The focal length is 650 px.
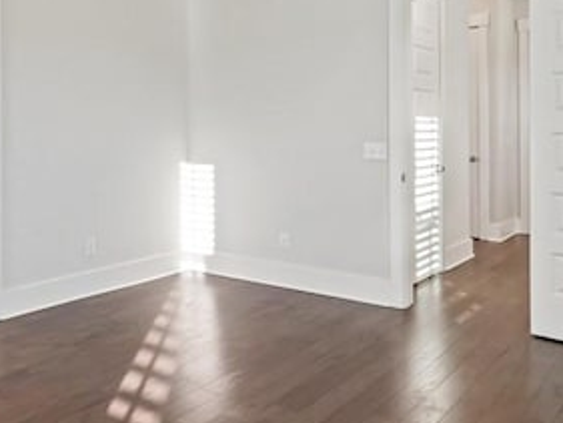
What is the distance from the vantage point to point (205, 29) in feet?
18.0

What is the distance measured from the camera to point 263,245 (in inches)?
210

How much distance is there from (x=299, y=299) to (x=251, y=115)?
5.00 ft

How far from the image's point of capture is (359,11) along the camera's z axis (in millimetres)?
4715

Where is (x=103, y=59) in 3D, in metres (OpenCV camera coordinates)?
(-1.37, -1.17, 4.76)

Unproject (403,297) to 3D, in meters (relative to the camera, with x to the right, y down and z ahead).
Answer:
(0.82, 0.58, 4.77)

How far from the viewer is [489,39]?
788cm

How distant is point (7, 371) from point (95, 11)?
8.96 feet

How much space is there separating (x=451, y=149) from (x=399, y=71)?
1893 mm

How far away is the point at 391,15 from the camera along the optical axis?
15.0 feet

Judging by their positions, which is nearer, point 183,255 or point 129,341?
point 129,341

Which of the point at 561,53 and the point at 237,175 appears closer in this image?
the point at 561,53

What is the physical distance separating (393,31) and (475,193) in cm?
362

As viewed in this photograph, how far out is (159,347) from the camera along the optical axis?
3.74m

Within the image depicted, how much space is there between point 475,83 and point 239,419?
6.14 m

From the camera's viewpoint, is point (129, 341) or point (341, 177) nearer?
point (129, 341)

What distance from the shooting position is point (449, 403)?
10.4 ft

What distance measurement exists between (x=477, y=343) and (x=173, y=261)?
2.59 meters

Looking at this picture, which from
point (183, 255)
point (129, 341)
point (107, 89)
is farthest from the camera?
point (183, 255)

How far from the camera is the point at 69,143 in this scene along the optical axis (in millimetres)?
4557

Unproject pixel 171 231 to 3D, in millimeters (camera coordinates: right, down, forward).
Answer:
(-961, 167, 5544)

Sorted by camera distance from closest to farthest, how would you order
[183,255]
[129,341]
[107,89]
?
[129,341] < [107,89] < [183,255]

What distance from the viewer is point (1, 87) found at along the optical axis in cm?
400
